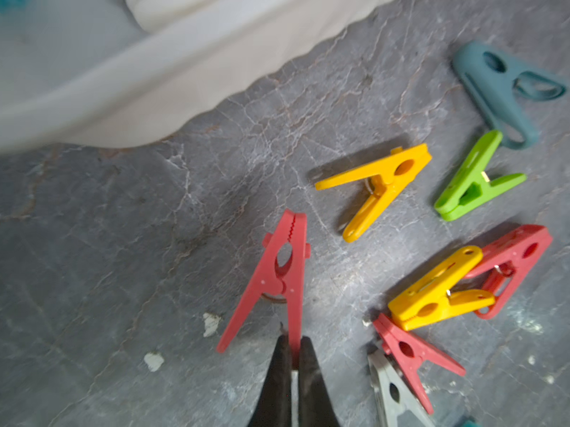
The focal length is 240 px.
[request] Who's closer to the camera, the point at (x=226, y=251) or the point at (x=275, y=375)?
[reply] The point at (x=275, y=375).
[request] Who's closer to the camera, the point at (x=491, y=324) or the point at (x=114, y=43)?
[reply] The point at (x=114, y=43).
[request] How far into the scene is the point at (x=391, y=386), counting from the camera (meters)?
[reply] Around 0.120m.
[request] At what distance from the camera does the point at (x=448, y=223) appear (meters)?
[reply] Around 0.126m.
